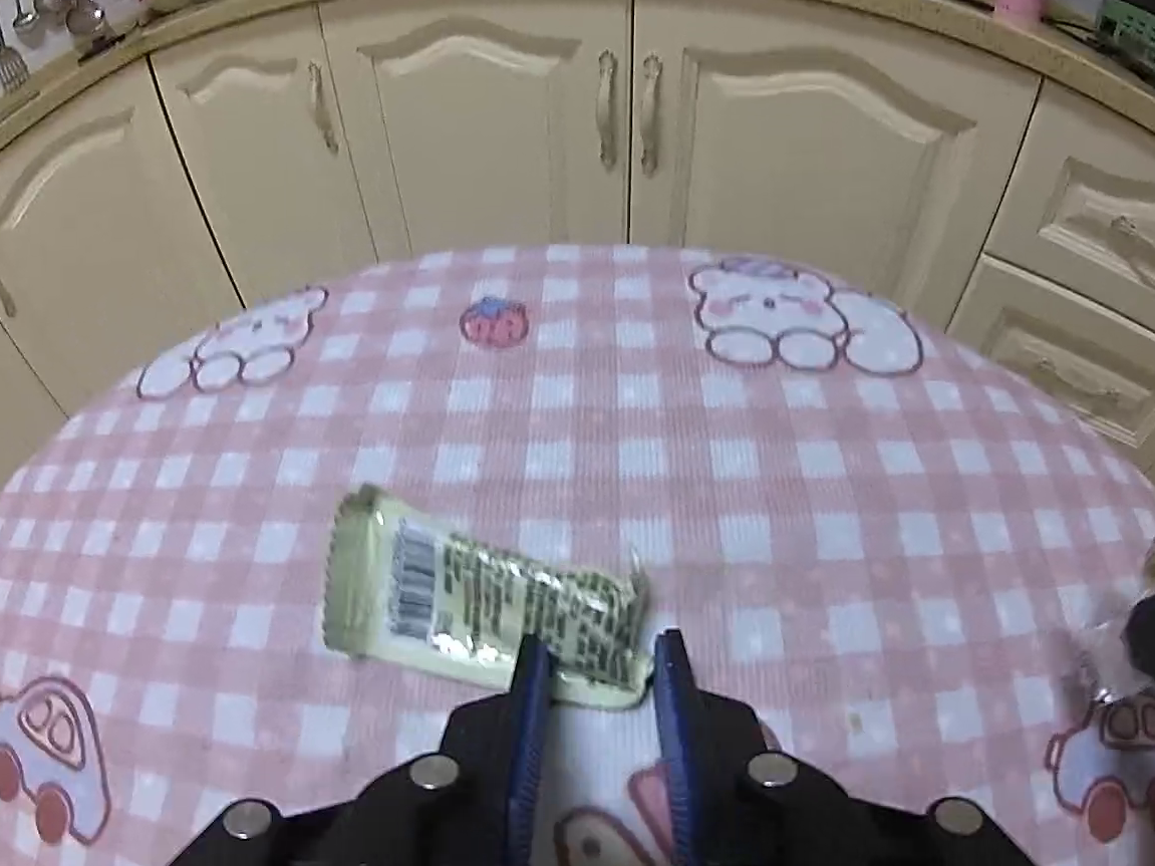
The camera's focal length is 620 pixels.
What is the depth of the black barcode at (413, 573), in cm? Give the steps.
Real span ≈ 2.4 cm
Edge pixels: (410, 638), (416, 527)
Apparent span = √((416 - 410)² + (638 - 527)²) = 111 px
Distance = focal length × real span / apparent span = 620 × 2.4 / 111 = 13.4 cm
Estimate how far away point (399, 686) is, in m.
0.126
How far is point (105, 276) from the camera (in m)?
0.712
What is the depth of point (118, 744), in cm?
11.3
